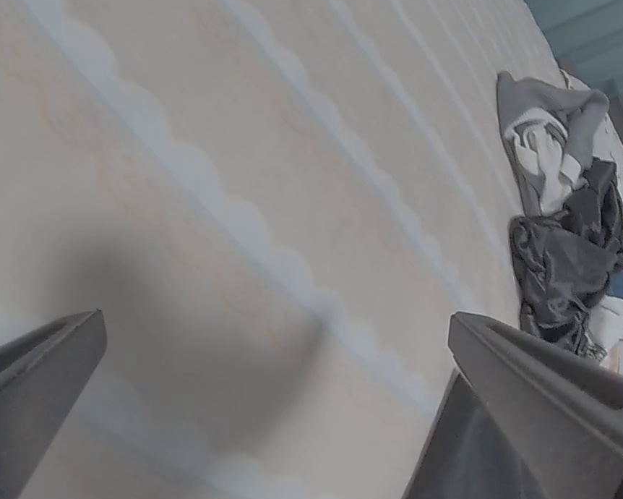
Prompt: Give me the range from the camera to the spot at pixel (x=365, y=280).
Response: about 19.2 centimeters

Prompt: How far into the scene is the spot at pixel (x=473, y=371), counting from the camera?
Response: about 10.2 centimeters

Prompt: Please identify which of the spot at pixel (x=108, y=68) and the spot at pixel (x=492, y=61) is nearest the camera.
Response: the spot at pixel (x=108, y=68)

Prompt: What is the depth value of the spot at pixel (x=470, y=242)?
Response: about 28.7 centimeters

